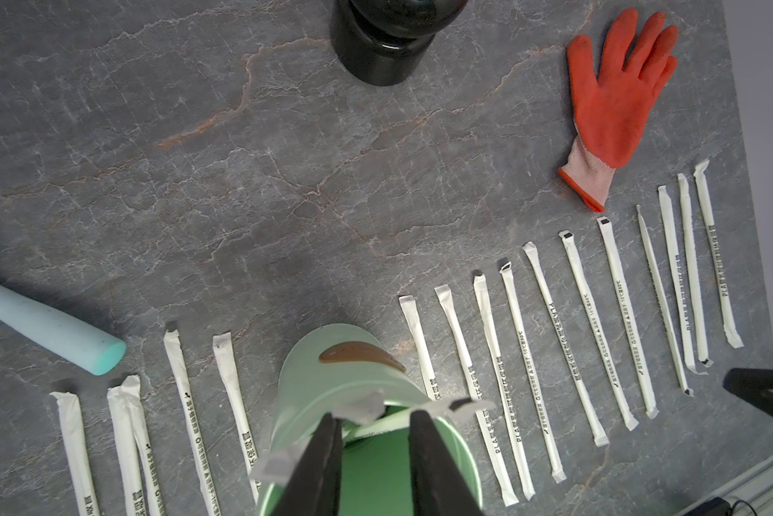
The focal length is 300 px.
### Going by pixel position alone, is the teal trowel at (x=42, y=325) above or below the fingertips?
above

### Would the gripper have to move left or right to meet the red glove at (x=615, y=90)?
right

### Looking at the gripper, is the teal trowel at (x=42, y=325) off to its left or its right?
left

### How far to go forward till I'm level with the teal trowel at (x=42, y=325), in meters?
0.11

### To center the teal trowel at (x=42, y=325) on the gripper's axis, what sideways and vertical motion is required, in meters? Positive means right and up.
[-0.23, -0.05]

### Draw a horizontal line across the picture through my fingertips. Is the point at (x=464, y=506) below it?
yes

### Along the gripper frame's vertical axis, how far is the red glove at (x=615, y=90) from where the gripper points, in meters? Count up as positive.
0.09

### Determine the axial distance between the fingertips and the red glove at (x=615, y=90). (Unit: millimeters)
325

